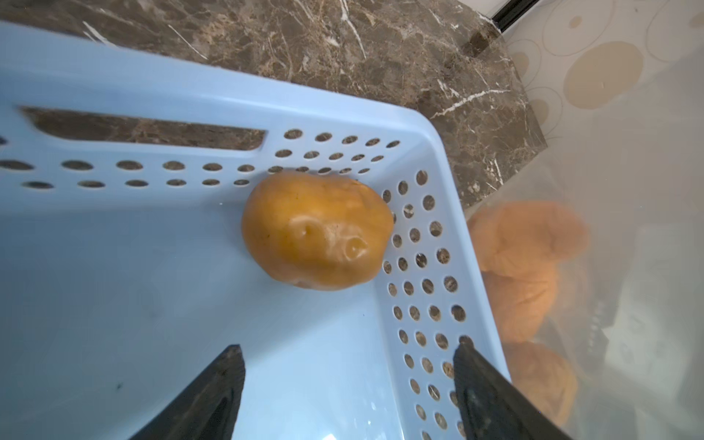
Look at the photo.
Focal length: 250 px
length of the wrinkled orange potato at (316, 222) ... 0.08 metres
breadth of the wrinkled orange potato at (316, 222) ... 0.06 metres
